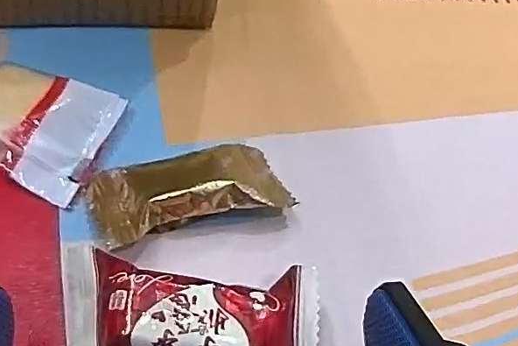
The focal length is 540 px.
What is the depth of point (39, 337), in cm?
13.4
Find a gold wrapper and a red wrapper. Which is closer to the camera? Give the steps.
Gold wrapper: at (139, 200), depth ≈ 15.0 cm
Red wrapper: at (125, 314), depth ≈ 12.2 cm
Comparison: 12.2 < 15.0
Closer to the camera: red wrapper
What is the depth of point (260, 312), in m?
0.12
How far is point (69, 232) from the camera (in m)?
0.15
